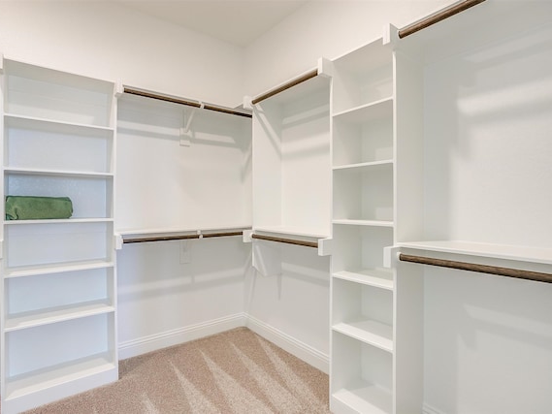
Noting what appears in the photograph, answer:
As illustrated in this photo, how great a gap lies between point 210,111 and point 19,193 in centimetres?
145

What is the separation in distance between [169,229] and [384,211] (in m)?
1.47

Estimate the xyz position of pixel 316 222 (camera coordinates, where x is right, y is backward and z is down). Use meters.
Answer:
(0.29, -2.30, 0.11)

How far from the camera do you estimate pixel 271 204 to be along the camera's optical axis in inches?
98.7

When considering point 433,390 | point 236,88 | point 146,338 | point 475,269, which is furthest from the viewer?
point 236,88

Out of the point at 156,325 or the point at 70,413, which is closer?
the point at 70,413

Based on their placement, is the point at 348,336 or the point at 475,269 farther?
the point at 348,336

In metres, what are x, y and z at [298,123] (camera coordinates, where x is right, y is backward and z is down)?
(0.17, -2.45, -0.64)

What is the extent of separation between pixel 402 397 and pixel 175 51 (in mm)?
2848

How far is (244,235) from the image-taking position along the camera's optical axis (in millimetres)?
2497

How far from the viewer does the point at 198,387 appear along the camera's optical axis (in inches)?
78.6

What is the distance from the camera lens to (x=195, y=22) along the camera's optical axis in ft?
8.48

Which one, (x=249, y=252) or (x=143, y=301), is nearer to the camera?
(x=143, y=301)

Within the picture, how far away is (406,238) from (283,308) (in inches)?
53.0

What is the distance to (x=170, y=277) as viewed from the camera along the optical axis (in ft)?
8.57

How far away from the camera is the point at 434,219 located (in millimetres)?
1664

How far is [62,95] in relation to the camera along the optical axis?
2082 mm

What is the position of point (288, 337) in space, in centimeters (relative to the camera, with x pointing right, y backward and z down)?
(10, -252, 104)

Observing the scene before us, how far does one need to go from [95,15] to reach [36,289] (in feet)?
6.38

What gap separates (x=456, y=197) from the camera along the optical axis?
5.22ft

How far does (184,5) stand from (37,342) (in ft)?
8.45

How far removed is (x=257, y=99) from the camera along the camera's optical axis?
233 centimetres

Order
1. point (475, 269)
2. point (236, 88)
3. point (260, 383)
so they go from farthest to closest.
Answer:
point (236, 88)
point (260, 383)
point (475, 269)
